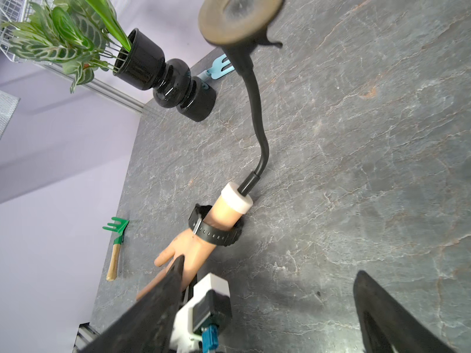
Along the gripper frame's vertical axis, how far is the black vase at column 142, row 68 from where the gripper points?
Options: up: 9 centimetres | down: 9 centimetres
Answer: up: 9 centimetres
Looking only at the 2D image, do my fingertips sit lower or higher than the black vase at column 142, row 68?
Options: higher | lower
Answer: lower
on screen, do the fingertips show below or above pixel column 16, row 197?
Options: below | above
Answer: below
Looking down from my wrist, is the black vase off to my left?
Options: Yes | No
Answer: Yes
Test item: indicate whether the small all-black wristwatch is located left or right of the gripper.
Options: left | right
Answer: left
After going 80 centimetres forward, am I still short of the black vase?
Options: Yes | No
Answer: No
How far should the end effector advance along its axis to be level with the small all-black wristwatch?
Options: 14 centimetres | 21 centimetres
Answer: 14 centimetres
